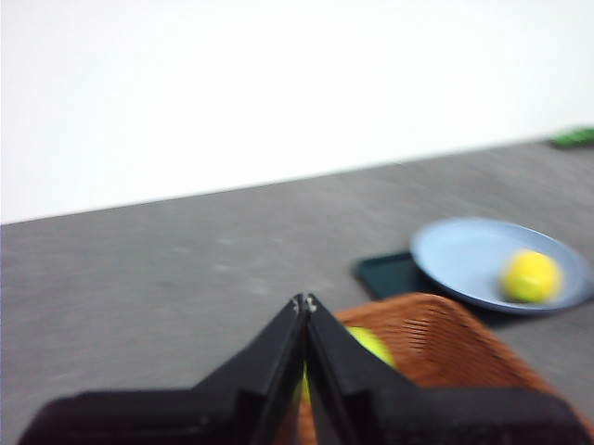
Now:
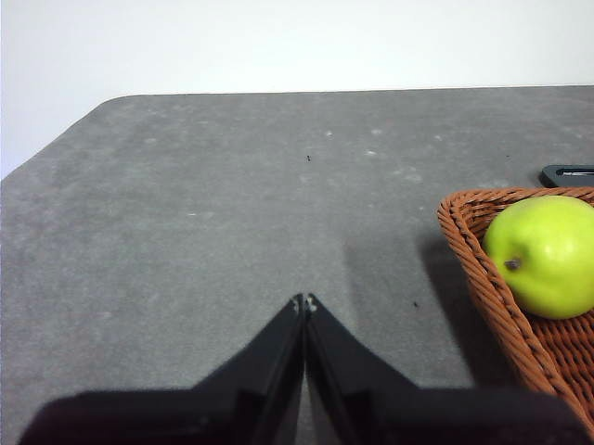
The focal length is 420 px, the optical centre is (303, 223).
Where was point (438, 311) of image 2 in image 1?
hidden
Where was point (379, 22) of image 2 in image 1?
[213, 139]
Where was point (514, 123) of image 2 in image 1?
[336, 216]
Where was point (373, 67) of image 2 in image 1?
[216, 174]
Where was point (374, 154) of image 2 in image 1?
[224, 271]
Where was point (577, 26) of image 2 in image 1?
[373, 123]
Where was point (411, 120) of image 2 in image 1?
[254, 224]
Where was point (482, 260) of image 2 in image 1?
hidden
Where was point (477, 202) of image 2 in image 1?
hidden
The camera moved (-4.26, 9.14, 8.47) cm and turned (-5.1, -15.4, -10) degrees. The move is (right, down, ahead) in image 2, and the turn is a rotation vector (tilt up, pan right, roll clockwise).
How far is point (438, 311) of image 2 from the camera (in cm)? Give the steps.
Match in image 1: hidden, so can't triangulate
Estimated depth ≈ 28.9 cm
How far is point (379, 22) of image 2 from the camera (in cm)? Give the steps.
Match in image 1: (213, 139)
Lens distortion: small
Without the rotation = (213, 139) rotated by (5.1, 15.4, 10) degrees = (345, 96)
Shift in y = 96 - 22 = 74 px
Pixels from centre = 96 - 223 = -127 px
Depth = (focal length · move down - pixels from centre · move ahead) / shift = (420 · 9.14 - (-127) · 8.47) / 74 = (3838.8 - (-1075.69)) / 74 = 4914.49 / 74 = 66.4 cm
